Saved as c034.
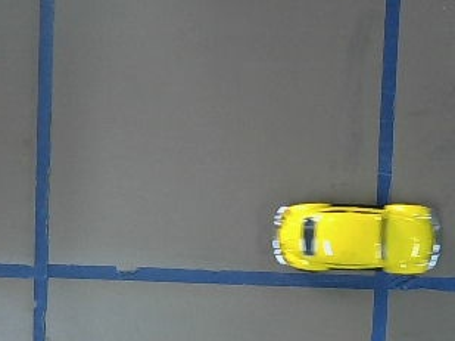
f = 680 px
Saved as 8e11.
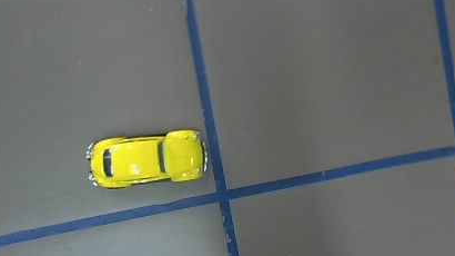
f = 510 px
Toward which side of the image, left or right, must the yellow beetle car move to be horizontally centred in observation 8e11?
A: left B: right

B

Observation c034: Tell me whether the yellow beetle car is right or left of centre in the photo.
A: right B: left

A

